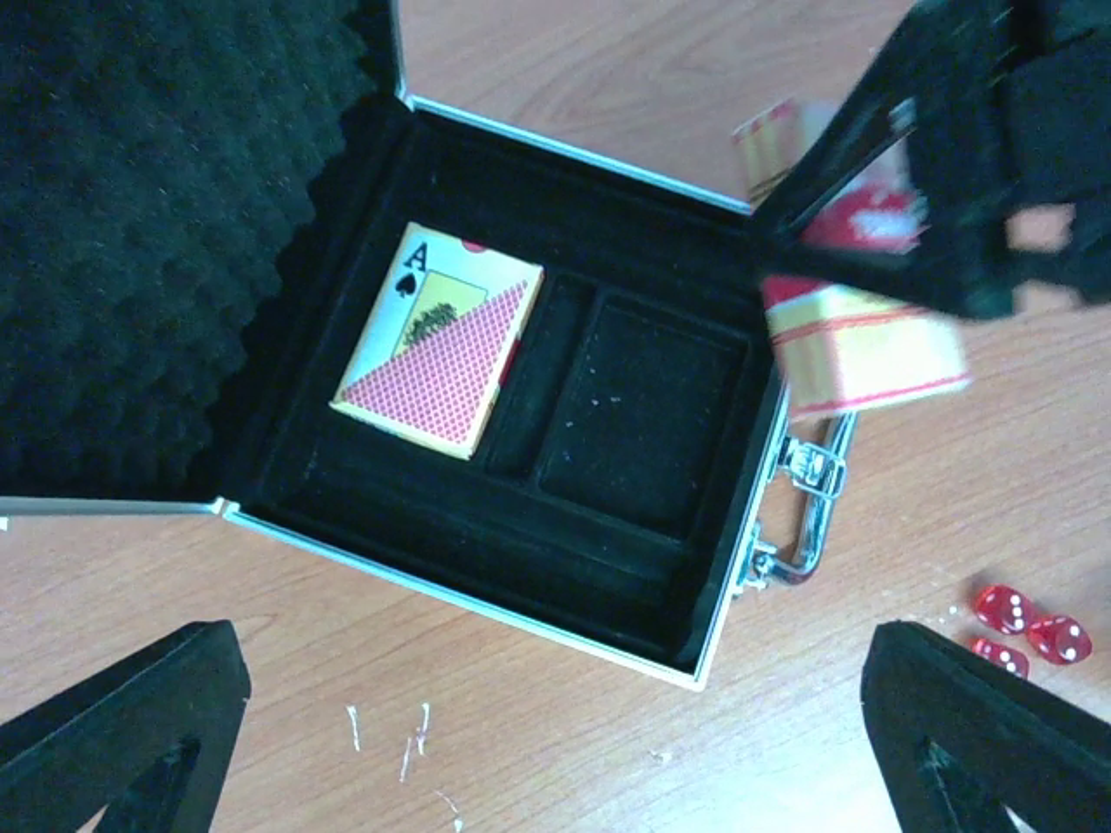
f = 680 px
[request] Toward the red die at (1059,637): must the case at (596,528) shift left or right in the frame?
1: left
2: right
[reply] 2
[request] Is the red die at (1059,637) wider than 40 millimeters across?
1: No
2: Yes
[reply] 1
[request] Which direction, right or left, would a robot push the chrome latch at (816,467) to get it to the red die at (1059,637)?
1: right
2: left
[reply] 1
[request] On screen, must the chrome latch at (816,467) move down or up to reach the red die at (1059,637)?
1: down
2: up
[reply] 1
